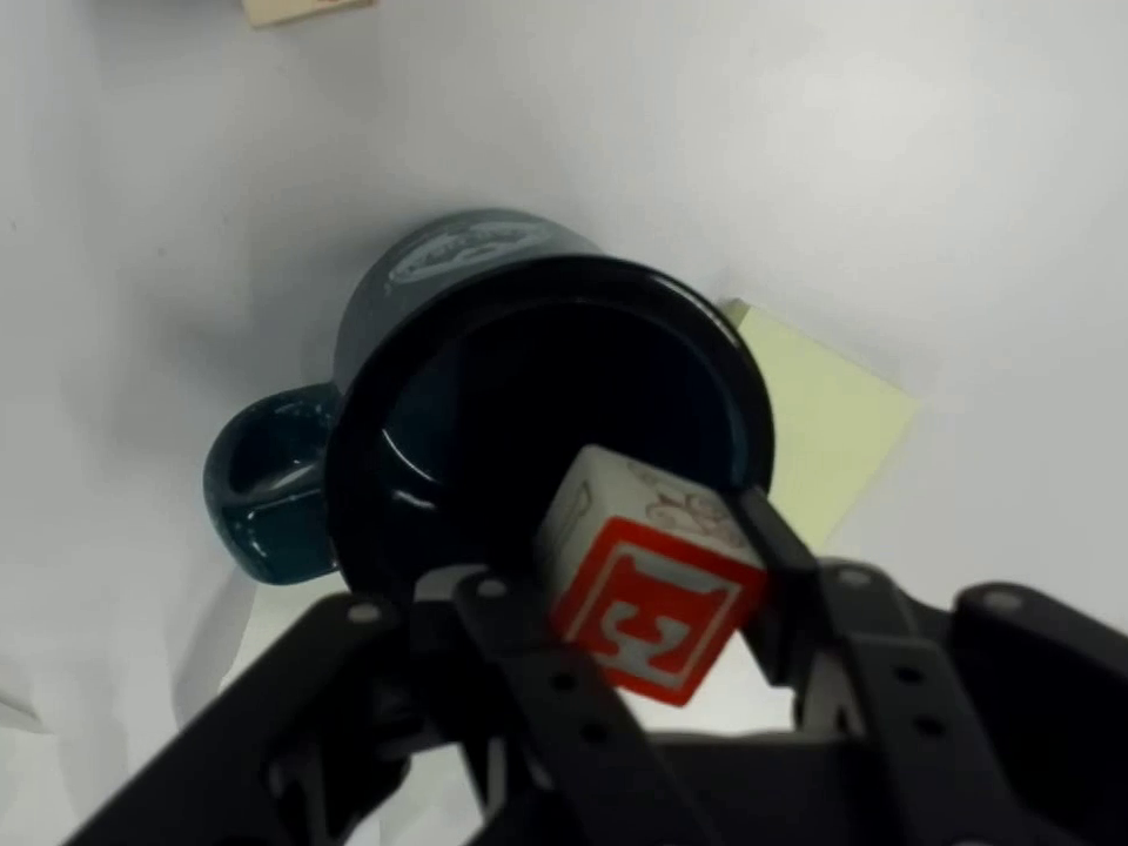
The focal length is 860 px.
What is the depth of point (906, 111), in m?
0.266
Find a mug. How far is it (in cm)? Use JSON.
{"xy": [364, 456], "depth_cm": 17.9}
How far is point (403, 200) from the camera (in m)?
0.251
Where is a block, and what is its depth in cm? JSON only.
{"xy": [651, 568], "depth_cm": 14.2}
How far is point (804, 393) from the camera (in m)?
0.286
